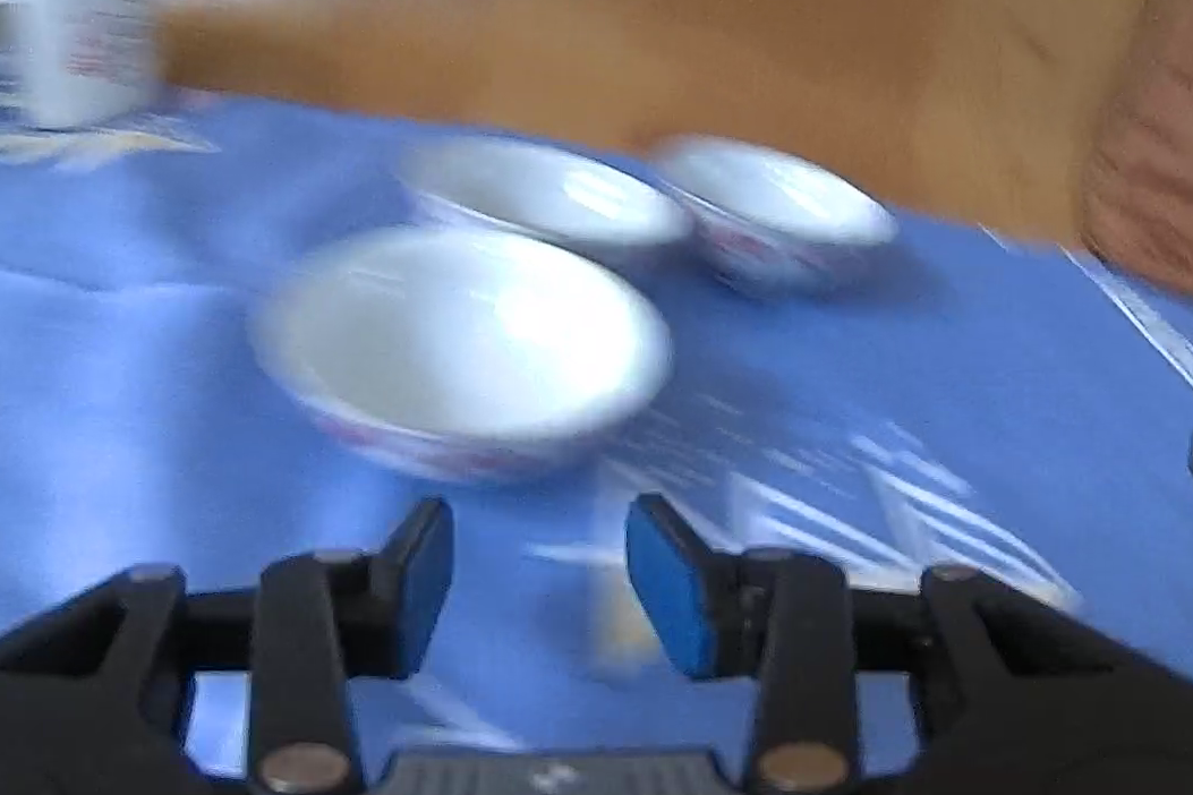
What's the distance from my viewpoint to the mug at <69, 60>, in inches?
14.7 in
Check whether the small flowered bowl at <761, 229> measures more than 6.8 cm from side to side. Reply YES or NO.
YES
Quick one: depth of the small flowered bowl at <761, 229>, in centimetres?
29.0 cm
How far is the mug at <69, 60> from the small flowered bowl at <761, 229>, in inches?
13.9 in
